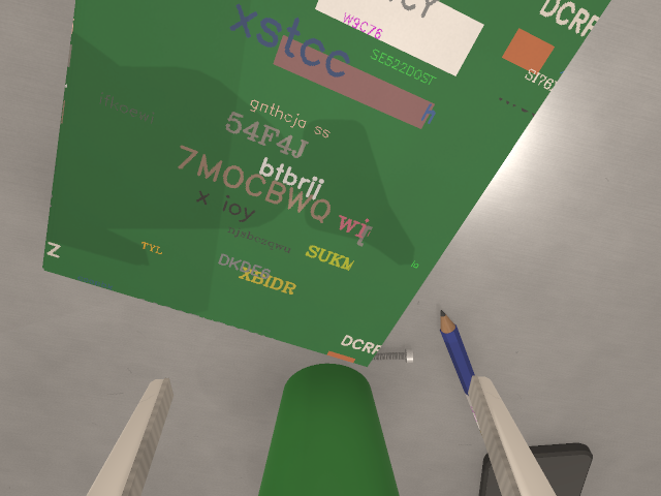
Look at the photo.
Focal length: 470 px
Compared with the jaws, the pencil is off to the right.
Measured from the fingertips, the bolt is 110 mm away.
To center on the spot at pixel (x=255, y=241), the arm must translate left.
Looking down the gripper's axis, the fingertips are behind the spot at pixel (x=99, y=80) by 55 mm.
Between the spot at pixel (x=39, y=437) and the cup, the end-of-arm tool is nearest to the cup.
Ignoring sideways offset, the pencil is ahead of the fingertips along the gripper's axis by 73 mm.
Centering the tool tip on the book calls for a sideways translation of 10 mm to the left.
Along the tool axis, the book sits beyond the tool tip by 55 mm.
